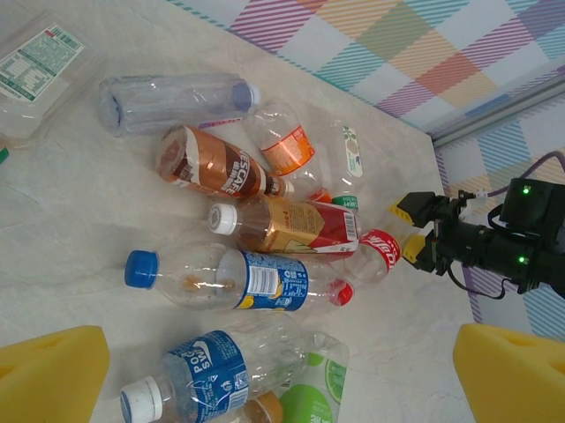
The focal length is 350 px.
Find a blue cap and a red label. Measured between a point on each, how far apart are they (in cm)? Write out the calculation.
Blue cap: pixel (142, 266), depth: about 27.2 cm
Red label: pixel (375, 238), depth: about 47.0 cm
Offset across the image: about 24.0 cm
Depth offset = 47.0 - 27.2 = 19.8 cm
Total distance = sqrt(offset across the image^2 + depth offset^2) = sqrt(24.0^2 + 19.8^2) = 31.1 cm
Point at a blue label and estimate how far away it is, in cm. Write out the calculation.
Location: (213, 356)
Opposite edges: (191, 382), (244, 362)
Span in the image = sqrt((244 - 191)^2 + (382 - 362)^2) = 57 px
Physical span: about 4.5 cm
Depth = focal length * physical span / span in the image = 350 * 4.5 / 57 = 27.6 cm
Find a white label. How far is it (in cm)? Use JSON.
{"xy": [30, 68], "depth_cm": 24.8}
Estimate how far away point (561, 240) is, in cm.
38.8
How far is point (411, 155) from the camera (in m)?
0.731
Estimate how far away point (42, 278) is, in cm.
26.6
